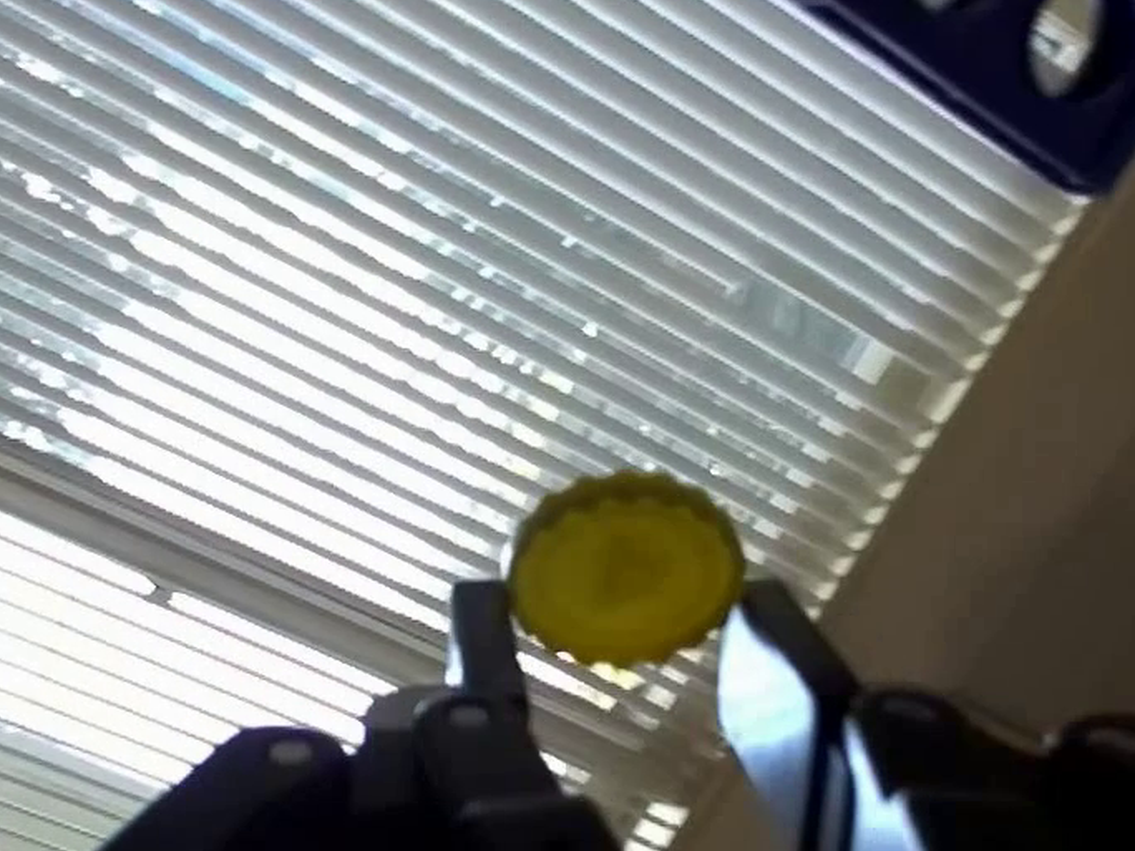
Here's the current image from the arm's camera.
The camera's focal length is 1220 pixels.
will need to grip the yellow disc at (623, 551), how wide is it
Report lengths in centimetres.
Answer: 3.1
